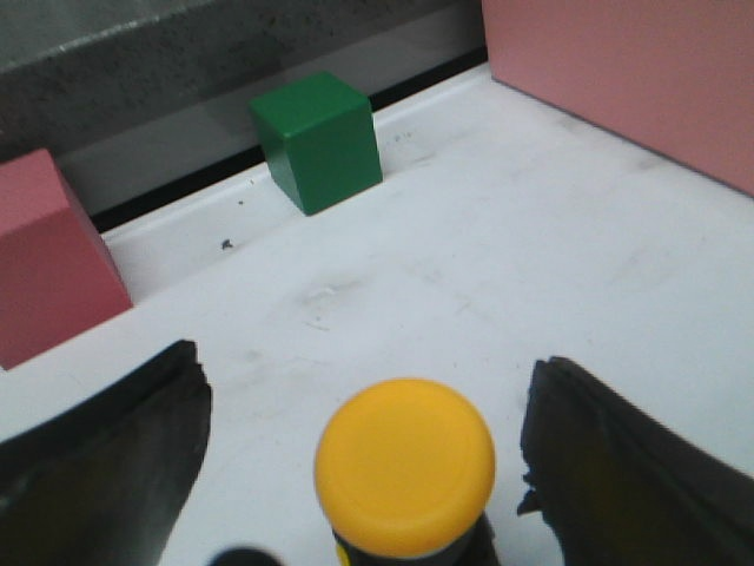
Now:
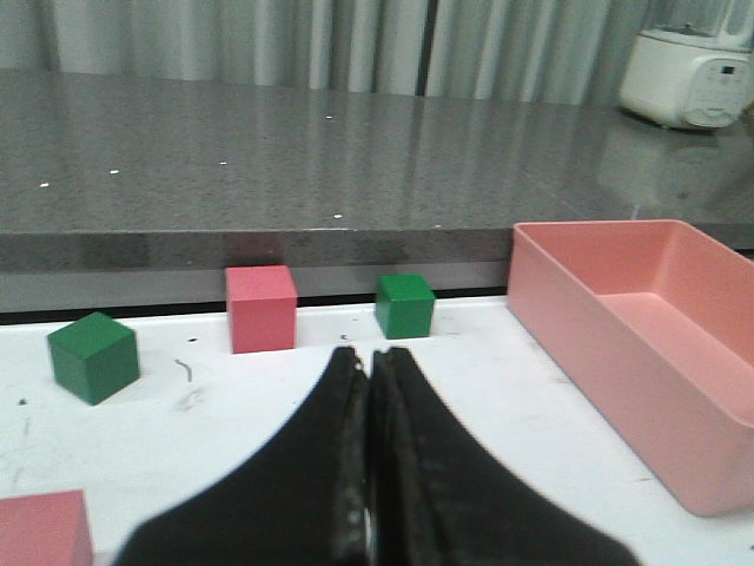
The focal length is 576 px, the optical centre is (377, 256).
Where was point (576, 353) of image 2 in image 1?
[672, 100]
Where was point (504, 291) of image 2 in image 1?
[481, 57]
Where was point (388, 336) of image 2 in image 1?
[307, 210]
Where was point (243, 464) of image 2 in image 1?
on the gripper
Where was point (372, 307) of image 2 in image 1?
[265, 169]
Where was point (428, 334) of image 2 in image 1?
[381, 177]
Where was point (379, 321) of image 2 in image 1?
[285, 188]
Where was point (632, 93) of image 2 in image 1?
out of view
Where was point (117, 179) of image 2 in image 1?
out of view
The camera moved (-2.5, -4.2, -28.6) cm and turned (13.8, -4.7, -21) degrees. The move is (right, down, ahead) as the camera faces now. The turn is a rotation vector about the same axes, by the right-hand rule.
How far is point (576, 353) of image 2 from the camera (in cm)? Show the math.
In image 1: (672, 100)
Lens distortion: small
With the camera's turn undone = (672, 100) rotated by (-13.8, 4.7, 21) degrees = (742, 363)
Shift in x = 742 − 576 = 166 px
Pixels from centre = 742 − 377 = 365 px
Depth = (focal length × move right − pixels from centre × move ahead) ÷ shift = (576 × (-2.5) − 365 × (-28.6)) ÷ 166 = (-1440 − (-10439)) ÷ 166 = 8999 ÷ 166 = 54.2 cm
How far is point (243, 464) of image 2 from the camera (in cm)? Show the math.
In image 1: it moves with the camera, so can't triangulate
Estimated depth ≈ 7.4 cm
